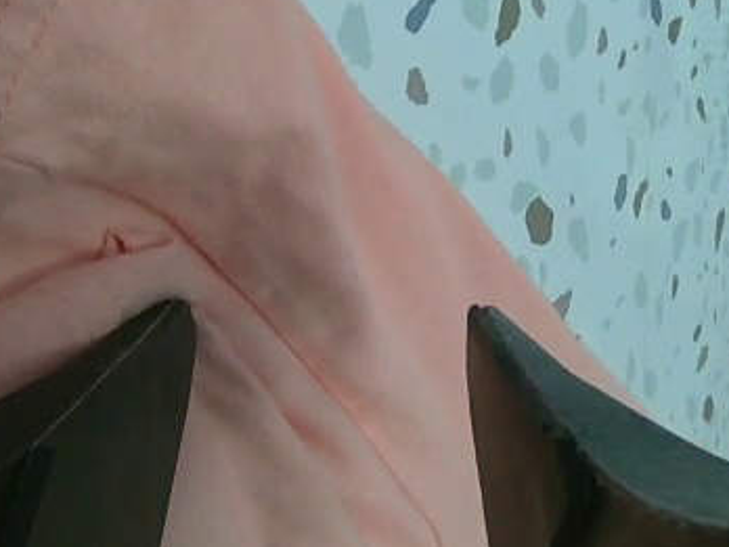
Q1. Along the line the hand is pointing, how far ahead of the fingertips does the pink cloth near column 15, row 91 lie in inches?
A1. Around 0.3 inches.

Q2. How far does the pink cloth sit to either side of the jaws in inches?
A2. 1.7 inches left.

